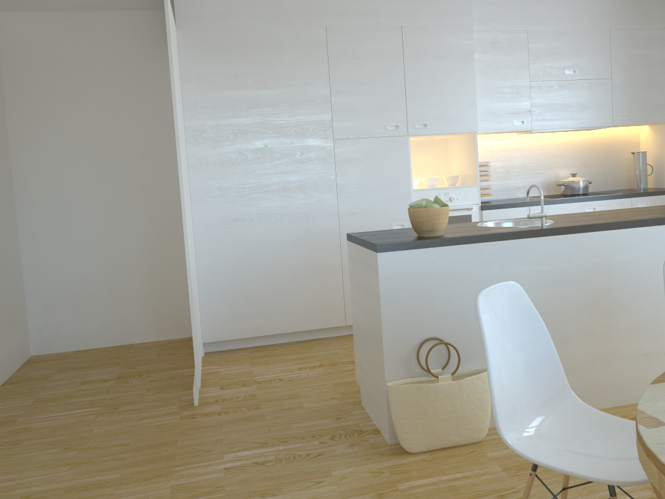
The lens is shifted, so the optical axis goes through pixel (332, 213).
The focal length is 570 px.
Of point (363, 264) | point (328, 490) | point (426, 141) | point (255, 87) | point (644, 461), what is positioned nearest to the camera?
point (644, 461)

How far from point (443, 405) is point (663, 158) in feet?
13.3

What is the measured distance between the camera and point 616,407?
2.94 metres

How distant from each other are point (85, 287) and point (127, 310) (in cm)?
38

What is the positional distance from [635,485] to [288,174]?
327 centimetres

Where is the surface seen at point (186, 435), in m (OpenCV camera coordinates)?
(-0.75, 1.14, 2.96)

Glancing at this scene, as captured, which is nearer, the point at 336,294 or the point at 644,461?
the point at 644,461

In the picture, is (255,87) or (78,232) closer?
(255,87)

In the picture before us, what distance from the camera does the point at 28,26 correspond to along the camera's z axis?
448 centimetres

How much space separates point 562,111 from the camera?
5019 millimetres

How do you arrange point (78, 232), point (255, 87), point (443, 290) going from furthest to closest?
1. point (78, 232)
2. point (255, 87)
3. point (443, 290)

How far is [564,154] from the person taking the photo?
5.48m

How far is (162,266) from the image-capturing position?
4.78m

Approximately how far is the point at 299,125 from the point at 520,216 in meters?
1.98

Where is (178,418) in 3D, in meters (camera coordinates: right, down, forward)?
(-0.85, 1.13, 3.17)

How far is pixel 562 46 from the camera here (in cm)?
499

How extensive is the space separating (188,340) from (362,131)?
2226 millimetres

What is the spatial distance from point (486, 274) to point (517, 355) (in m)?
0.96

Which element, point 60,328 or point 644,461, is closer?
point 644,461

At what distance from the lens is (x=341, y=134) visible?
14.5 feet

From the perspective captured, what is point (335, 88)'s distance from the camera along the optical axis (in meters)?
4.39

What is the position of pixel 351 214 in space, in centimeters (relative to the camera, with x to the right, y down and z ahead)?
(15, 1, 447)

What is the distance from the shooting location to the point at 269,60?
14.0ft
